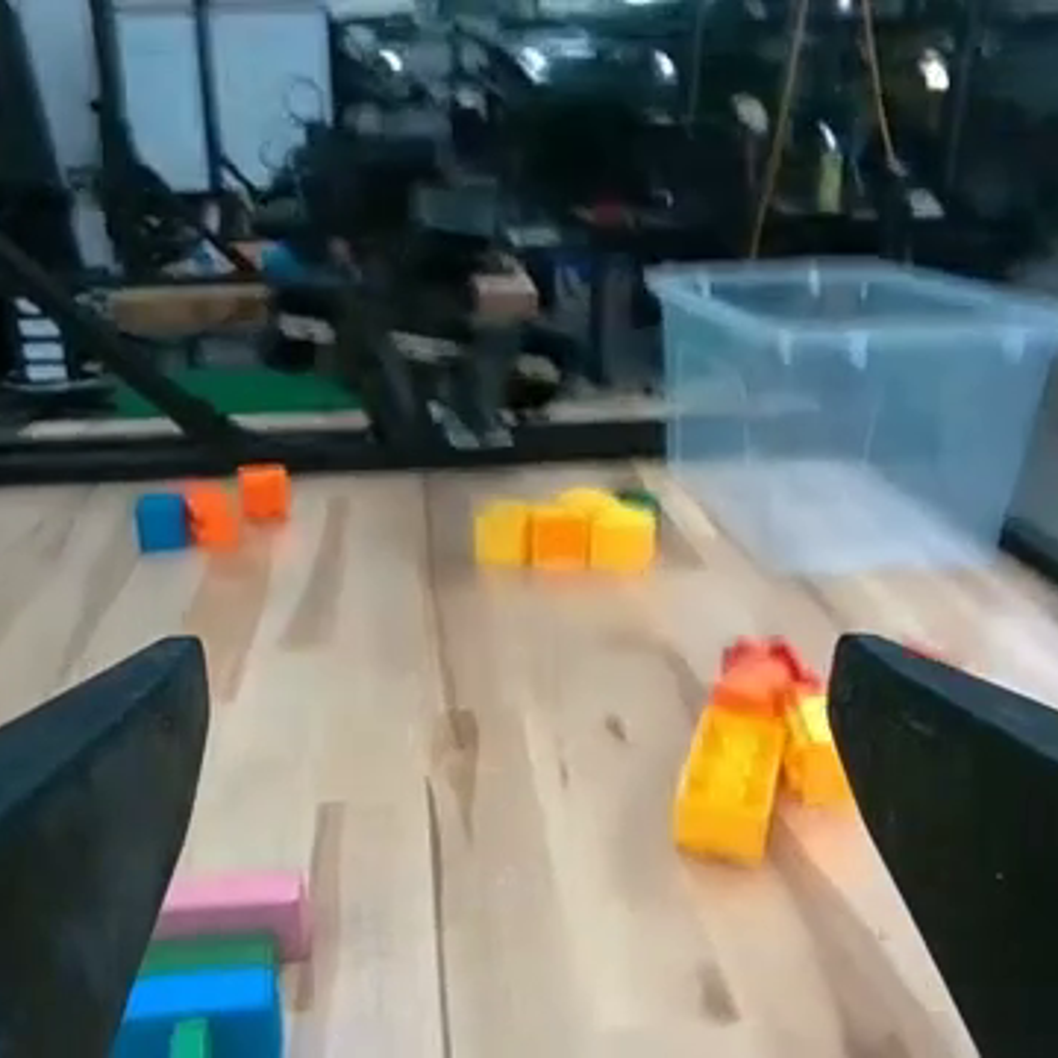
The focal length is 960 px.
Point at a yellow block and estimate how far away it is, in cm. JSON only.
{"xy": [727, 780], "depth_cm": 35.1}
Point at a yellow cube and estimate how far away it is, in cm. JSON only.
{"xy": [504, 515], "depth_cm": 59.2}
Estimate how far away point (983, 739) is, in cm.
8.2
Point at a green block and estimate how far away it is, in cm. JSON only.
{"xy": [236, 950], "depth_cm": 28.7}
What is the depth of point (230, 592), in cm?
56.3
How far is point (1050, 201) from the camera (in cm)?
431.5
